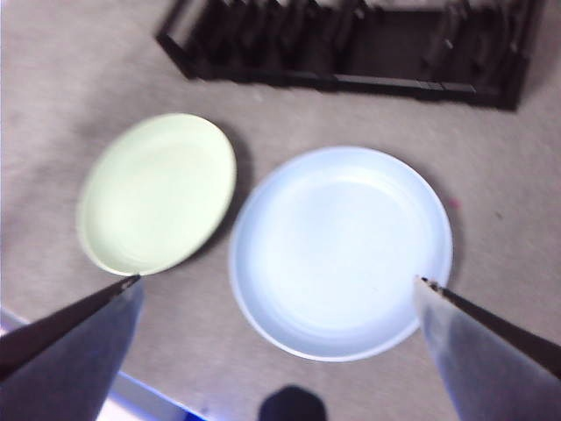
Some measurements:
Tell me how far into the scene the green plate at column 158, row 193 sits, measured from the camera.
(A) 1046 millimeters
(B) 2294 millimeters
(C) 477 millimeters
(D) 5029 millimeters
(C) 477 millimeters
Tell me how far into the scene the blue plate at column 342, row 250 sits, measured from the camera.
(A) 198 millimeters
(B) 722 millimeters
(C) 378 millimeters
(C) 378 millimeters
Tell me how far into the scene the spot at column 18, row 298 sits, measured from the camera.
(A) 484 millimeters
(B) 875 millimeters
(A) 484 millimeters
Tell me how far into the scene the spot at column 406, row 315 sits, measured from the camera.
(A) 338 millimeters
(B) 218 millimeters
(A) 338 millimeters
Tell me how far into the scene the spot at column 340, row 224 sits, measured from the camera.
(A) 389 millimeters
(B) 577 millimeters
(A) 389 millimeters
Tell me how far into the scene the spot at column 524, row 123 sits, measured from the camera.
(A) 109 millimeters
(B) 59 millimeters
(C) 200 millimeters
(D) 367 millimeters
(D) 367 millimeters
